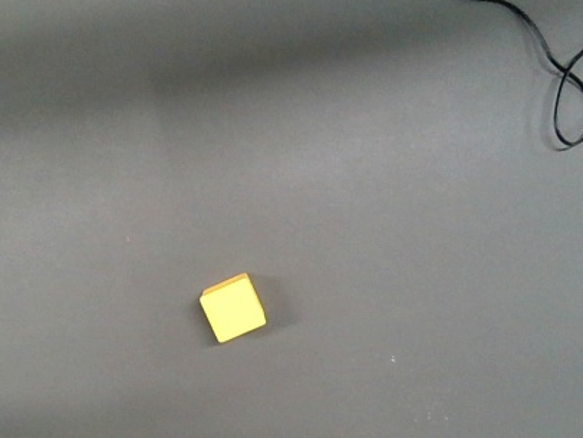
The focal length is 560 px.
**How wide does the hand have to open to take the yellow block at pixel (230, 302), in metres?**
0.051

